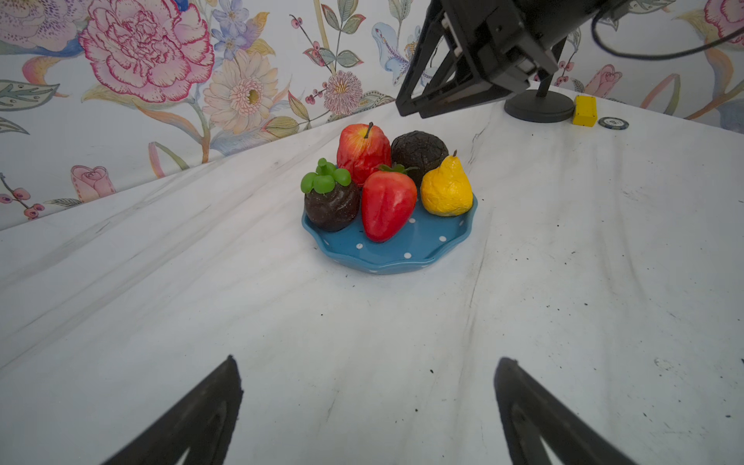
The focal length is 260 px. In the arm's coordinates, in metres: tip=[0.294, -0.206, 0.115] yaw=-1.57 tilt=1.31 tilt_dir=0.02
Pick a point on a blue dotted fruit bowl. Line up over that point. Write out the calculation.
Blue dotted fruit bowl: pixel (430, 235)
Where the gripper would land: (379, 443)
Gap right in the image: about 0.060 m
Gap up in the image: about 0.162 m
Image right, in the arm's axes = (cos(yaw), sin(yaw)) = (cos(-1.57), sin(-1.57)) = (0.001, -1.000)
Image up, in the arm's axes = (-sin(yaw), cos(yaw)) = (1.000, 0.001)
Move = gap right * image right + gap up * image up = 0.060 * (0.001, -1.000) + 0.162 * (1.000, 0.001) = (0.162, -0.060) m
Goal = tip + move = (0.294, -0.206) + (0.162, -0.060) = (0.456, -0.266) m
Length of the move = sqrt(0.162^2 + (-0.060)^2) = 0.173 m
Lined up already (within 0.02 m)? 0.173 >= 0.02, so no
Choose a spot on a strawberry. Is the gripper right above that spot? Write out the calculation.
Strawberry: pixel (388, 194)
Where the gripper would land: (379, 443)
Gap right in the image: about 0.017 m
Gap up in the image: about 0.169 m
Image right, in the arm's axes = (cos(yaw), sin(yaw)) = (cos(-1.57), sin(-1.57)) = (0.001, -1.000)
Image up, in the arm's axes = (-sin(yaw), cos(yaw)) = (1.000, 0.001)
Move = gap right * image right + gap up * image up = 0.017 * (0.001, -1.000) + 0.169 * (1.000, 0.001) = (0.169, -0.017) m
Goal = tip + move = (0.294, -0.206) + (0.169, -0.017) = (0.463, -0.223) m
Length of the move = sqrt(0.169^2 + (-0.017)^2) = 0.170 m
Lined up (within 0.02 m)? 0.170 >= 0.02, so no
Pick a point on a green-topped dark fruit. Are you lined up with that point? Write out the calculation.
Green-topped dark fruit: pixel (331, 192)
Where the gripper would land: (379, 443)
Gap right in the image: about -0.038 m
Gap up in the image: about 0.172 m
Image right, in the arm's axes = (cos(yaw), sin(yaw)) = (cos(-1.57), sin(-1.57)) = (0.001, -1.000)
Image up, in the arm's axes = (-sin(yaw), cos(yaw)) = (1.000, 0.001)
Move = gap right * image right + gap up * image up = -0.038 * (0.001, -1.000) + 0.172 * (1.000, 0.001) = (0.172, 0.038) m
Goal = tip + move = (0.294, -0.206) + (0.172, 0.038) = (0.466, -0.168) m
Length of the move = sqrt(0.172^2 + 0.038^2) = 0.176 m
Lined up (within 0.02 m)? 0.176 >= 0.02, so no
